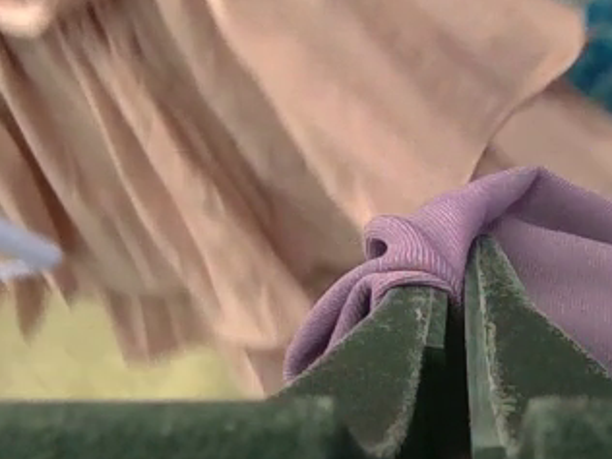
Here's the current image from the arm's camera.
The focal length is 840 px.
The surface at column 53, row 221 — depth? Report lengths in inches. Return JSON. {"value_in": 20.3}
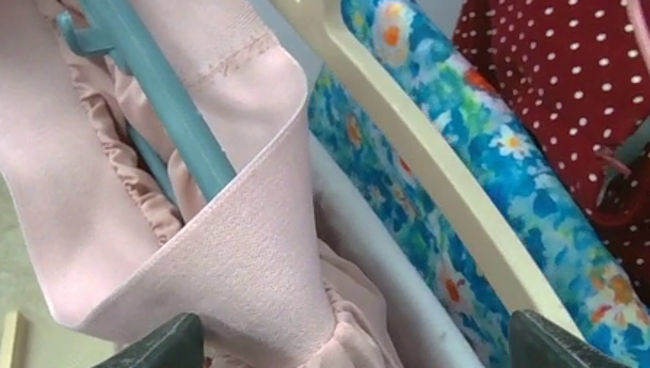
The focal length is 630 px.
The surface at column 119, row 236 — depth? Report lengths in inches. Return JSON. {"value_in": 9.2}
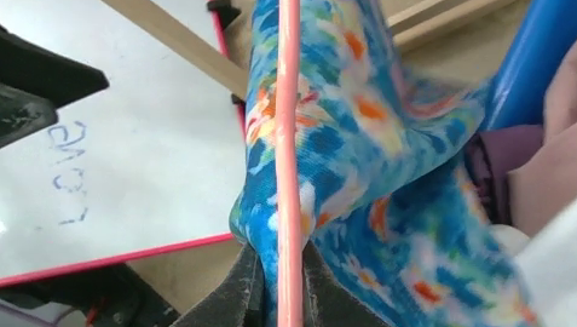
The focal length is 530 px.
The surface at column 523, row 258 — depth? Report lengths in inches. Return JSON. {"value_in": 9.3}
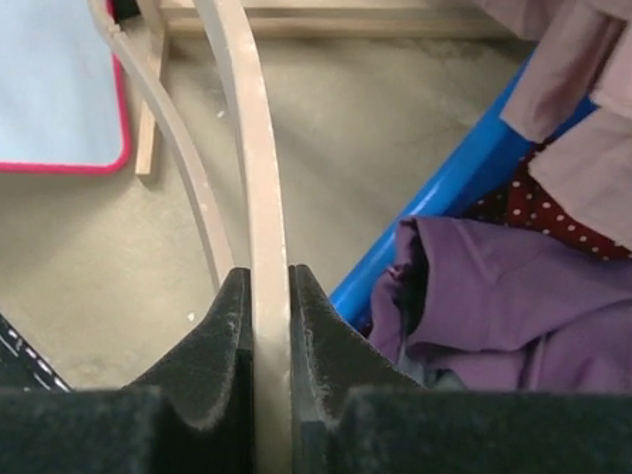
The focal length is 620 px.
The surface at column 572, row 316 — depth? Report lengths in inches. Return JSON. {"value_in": 13.3}
